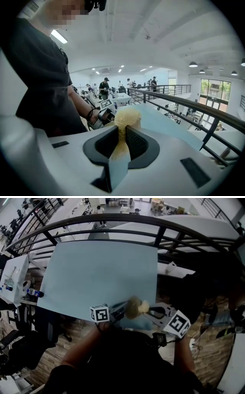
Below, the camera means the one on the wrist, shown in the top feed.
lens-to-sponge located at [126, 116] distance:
10 centimeters
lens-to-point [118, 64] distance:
279 centimeters
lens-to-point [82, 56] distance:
220 centimeters
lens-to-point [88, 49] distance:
213 centimeters
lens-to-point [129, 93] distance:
287 centimeters
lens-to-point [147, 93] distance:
127 centimeters
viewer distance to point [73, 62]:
219 centimeters
